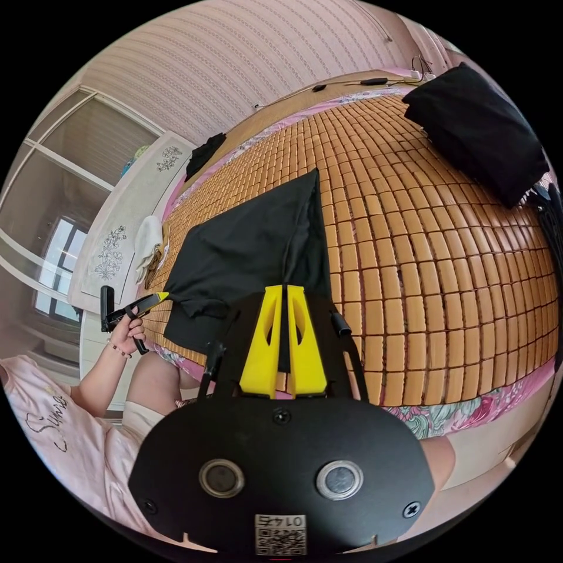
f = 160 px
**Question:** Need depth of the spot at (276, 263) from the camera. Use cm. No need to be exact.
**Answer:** Somewhere near 29 centimetres.

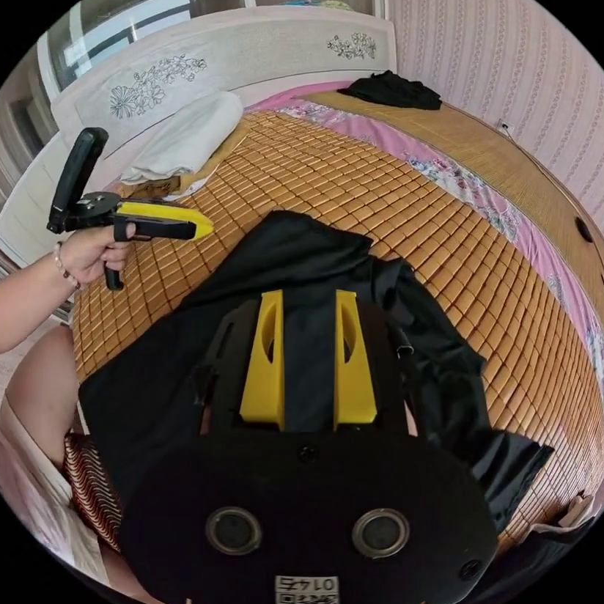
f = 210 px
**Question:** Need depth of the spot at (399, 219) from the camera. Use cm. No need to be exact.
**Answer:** Somewhere near 34 centimetres.

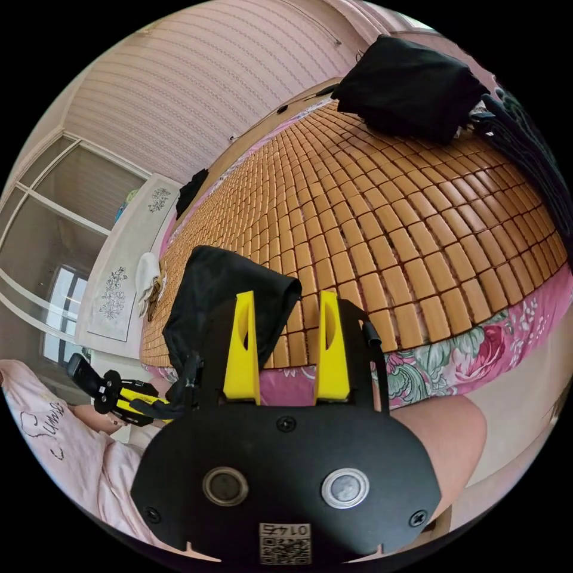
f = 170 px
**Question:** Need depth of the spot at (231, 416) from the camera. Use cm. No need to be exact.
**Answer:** Somewhere near 5 centimetres.

